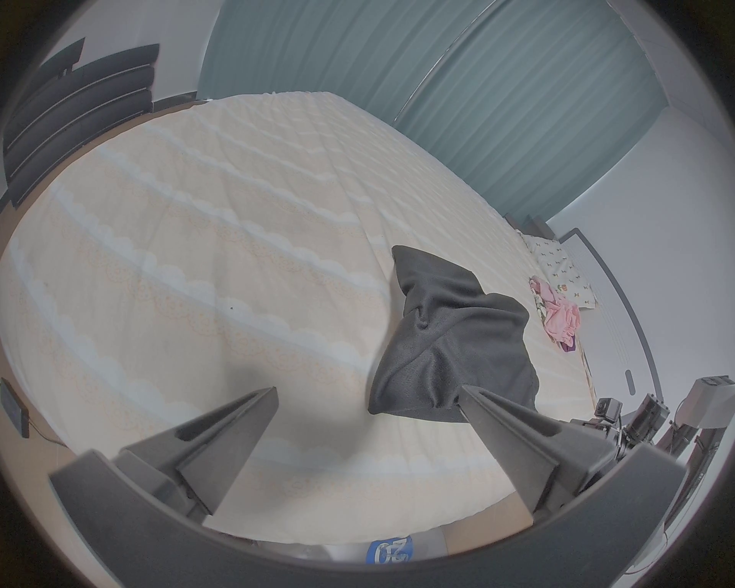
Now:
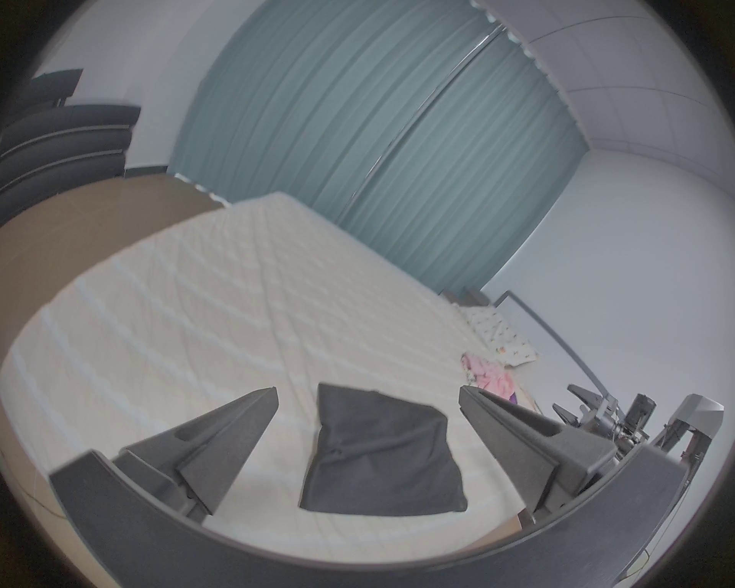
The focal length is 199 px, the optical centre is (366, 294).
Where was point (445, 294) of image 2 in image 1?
[508, 218]
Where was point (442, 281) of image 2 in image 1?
[505, 204]
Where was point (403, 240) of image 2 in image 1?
[467, 152]
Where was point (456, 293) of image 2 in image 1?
[520, 220]
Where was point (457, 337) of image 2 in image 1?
[523, 260]
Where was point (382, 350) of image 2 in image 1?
[460, 242]
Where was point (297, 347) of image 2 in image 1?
[371, 208]
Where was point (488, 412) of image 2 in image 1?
on the gripper
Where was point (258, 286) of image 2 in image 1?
[320, 149]
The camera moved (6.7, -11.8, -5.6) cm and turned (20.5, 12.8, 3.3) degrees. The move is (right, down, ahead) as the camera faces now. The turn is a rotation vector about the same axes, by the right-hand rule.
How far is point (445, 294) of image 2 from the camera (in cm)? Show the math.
Match in image 1: (508, 218)
Lens distortion: too large to triangulate
Depth ≈ 198.5 cm
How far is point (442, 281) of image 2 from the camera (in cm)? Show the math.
Match in image 1: (505, 204)
Lens distortion: too large to triangulate
Depth ≈ 191.7 cm
